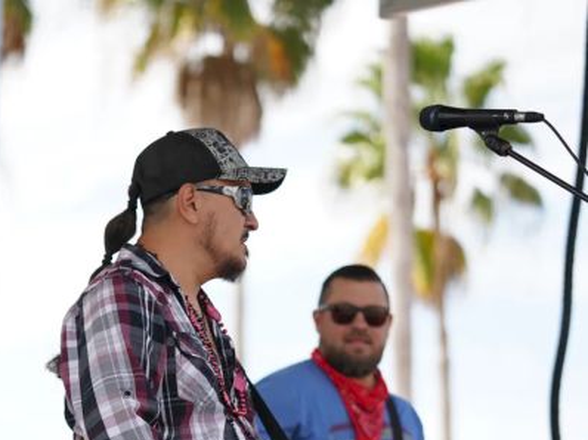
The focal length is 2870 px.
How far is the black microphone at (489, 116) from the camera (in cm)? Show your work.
Opposite edges: (418, 118), (544, 118)
Physical span across the line of sight ≈ 28.4 cm
Span in the image = 544 − 418 = 126 px
Depth = focal length × physical span / span in the image = 2870 × 28.4 / 126 = 646.9 cm
